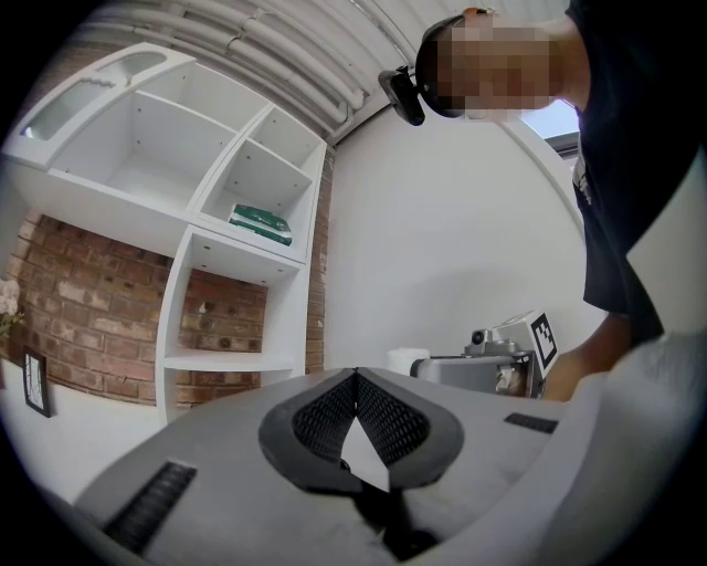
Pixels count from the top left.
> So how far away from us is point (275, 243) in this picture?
roughly 38.5 cm
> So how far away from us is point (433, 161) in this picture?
roughly 66.7 cm
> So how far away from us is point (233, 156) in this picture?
roughly 33.3 cm
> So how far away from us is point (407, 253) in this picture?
roughly 65.4 cm
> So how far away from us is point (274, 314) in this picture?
roughly 48.4 cm
